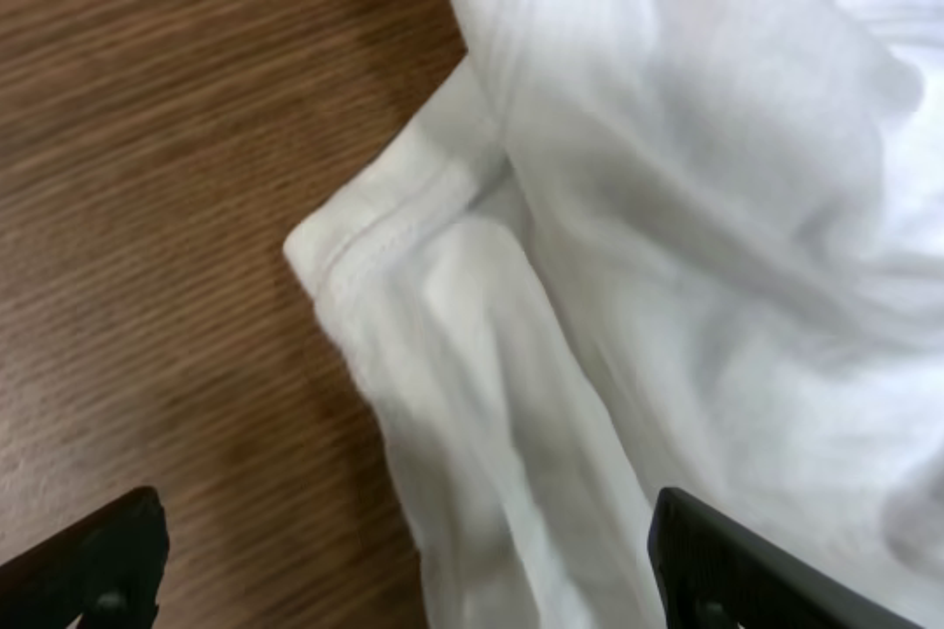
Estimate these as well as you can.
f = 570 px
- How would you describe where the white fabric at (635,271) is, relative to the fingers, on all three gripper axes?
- Travel 0.053 m to the right, 0.023 m up and 0.053 m forward.
